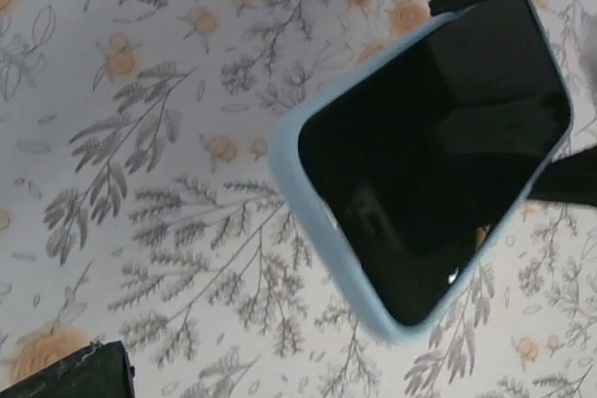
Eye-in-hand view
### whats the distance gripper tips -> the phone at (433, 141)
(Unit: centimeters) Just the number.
9

